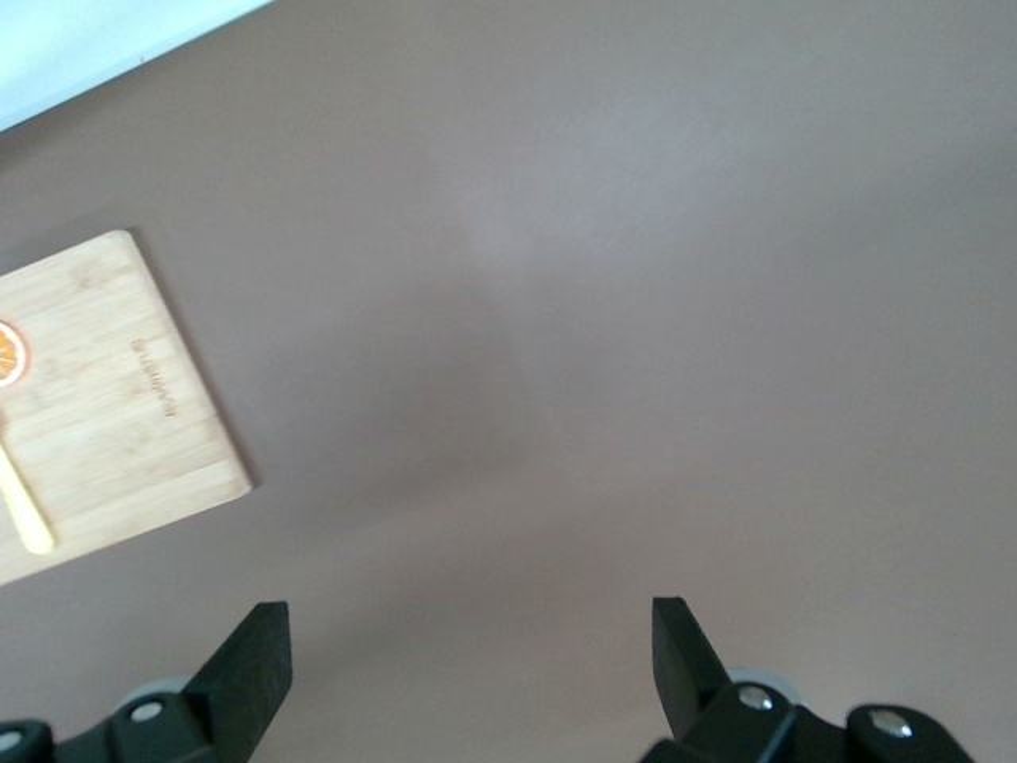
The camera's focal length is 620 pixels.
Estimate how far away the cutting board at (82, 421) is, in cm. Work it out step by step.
Real size: about 23.9 cm
Opposite edges: (25, 267), (126, 537)
Apparent size = sqrt((126 - 25)^2 + (537 - 267)^2) = 288 px
Depth = focal length * real size / apparent size = 620 * 23.9 / 288 = 51.5 cm
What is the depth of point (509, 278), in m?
0.501
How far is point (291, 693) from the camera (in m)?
0.585
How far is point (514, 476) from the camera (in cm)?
53.7
